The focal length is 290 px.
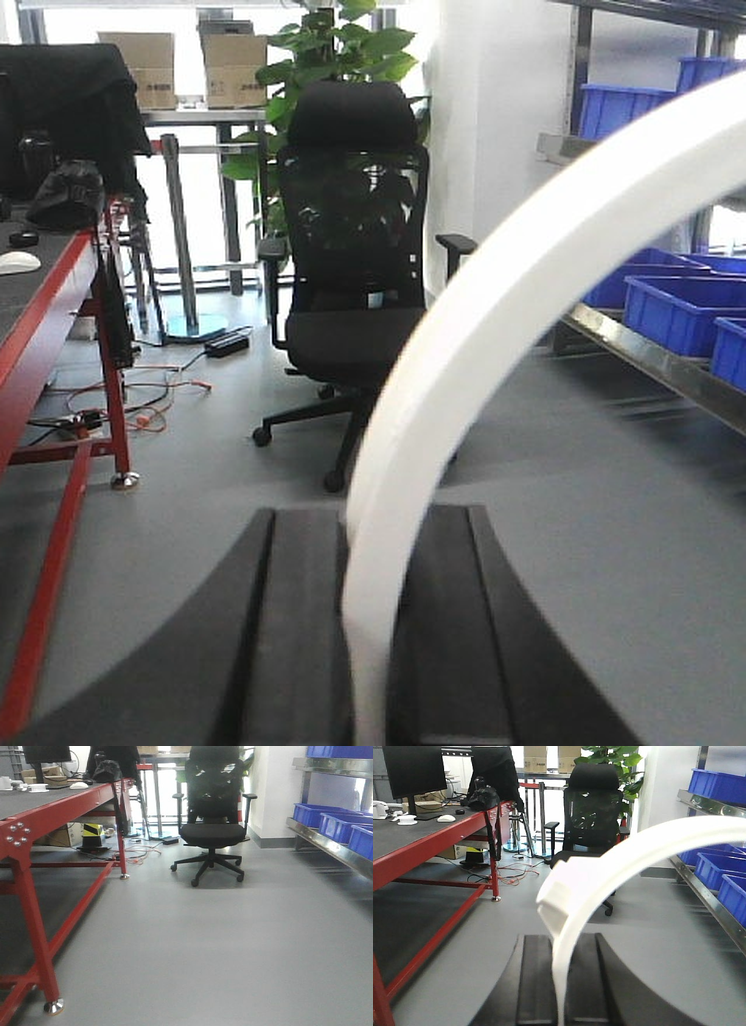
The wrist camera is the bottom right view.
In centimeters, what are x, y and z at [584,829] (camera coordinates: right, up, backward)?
(21.4, 41.2, -246.5)

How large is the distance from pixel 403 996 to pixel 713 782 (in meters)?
2.318

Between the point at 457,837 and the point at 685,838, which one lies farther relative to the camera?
the point at 457,837

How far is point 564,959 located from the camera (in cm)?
8.4

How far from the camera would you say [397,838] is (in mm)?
1359

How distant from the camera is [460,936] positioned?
2.034 meters

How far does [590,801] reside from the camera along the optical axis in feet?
7.857

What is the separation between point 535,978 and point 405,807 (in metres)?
2.188

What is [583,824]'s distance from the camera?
245.5 cm

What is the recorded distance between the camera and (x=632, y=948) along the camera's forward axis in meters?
1.960

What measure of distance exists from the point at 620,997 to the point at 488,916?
2.321m

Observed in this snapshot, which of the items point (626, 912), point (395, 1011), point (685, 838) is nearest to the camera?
point (685, 838)

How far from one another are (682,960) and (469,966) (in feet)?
4.334

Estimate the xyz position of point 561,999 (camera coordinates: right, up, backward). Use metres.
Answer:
(0.000, -0.035, -0.083)

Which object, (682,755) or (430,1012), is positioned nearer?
(430,1012)

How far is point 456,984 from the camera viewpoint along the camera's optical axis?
63.23 inches

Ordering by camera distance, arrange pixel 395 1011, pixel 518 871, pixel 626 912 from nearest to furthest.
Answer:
pixel 395 1011 → pixel 626 912 → pixel 518 871

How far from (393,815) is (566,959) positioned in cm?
208.7

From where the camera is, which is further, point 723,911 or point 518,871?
point 518,871

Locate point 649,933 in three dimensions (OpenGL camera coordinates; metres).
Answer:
(0.655, -0.405, -2.140)

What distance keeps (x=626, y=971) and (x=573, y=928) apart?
2.0 cm

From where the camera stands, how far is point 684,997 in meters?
1.578

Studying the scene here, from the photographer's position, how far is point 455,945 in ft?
6.337
